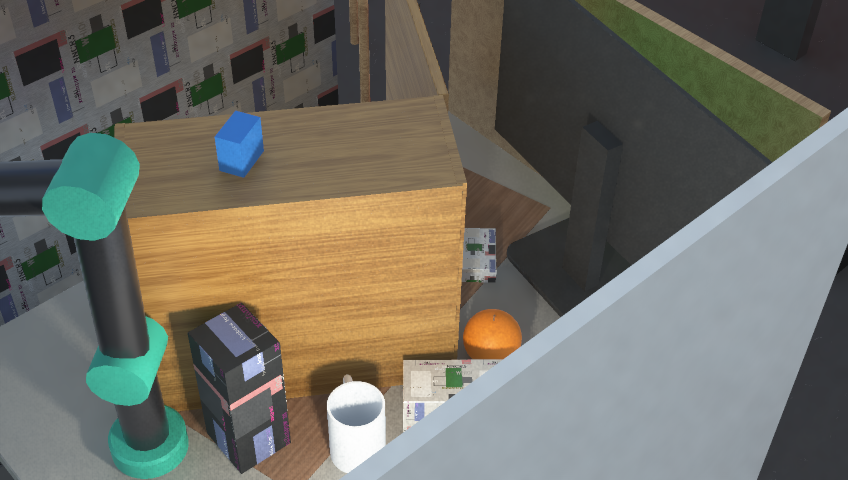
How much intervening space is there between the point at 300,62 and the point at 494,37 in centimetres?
41.4

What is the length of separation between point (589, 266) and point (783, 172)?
50.2 cm

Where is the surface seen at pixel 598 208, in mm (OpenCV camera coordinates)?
(236, -43, 1600)

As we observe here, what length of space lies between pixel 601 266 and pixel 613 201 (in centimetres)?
17.0

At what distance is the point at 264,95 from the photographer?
85.14 inches

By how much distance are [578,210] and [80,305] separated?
72.3 cm

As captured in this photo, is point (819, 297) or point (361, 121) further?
point (819, 297)

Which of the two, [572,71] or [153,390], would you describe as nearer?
[153,390]

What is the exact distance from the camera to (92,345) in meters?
1.65

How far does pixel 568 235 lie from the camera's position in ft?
5.57

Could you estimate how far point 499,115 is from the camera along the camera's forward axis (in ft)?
5.91

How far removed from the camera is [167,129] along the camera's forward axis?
142.2 centimetres

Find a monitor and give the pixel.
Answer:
(605, 147)

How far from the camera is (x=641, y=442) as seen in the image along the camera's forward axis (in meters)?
1.36

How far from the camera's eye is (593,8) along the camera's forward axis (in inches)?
68.46

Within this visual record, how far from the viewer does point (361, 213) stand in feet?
4.48

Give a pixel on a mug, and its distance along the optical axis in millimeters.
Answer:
(355,411), 1522 millimeters

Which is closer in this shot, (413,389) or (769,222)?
(769,222)

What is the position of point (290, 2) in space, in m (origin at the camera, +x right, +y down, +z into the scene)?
(-0.234, -0.417, 2.078)
